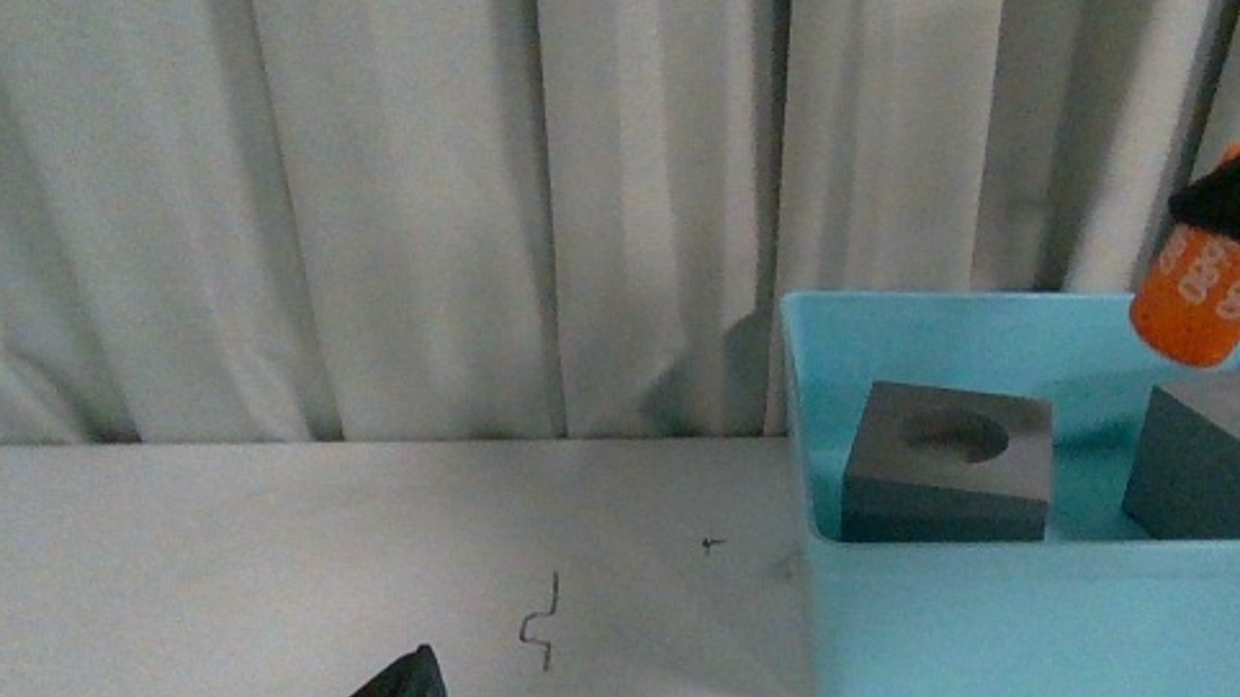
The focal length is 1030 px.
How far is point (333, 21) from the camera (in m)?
0.486
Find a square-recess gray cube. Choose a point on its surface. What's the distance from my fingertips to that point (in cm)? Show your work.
Where the fingertips would meet: pixel (837, 663), depth ≈ 10.2 cm
Square-recess gray cube: pixel (950, 464), depth ≈ 44.2 cm
Ahead = object depth − fingertip depth = 44.2 − 10.2 = 34.0 cm
Right of the fingertips ≈ 7.8 cm
Down from the fingertips ≈ -1.4 cm
Total distance = √(ahead² + right² + down²) = √(34.0² + 7.8² + (-1.4)²) = 34.9 cm
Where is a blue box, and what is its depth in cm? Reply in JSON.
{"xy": [917, 649], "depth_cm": 40.7}
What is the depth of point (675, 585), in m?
0.517
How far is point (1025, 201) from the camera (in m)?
0.569
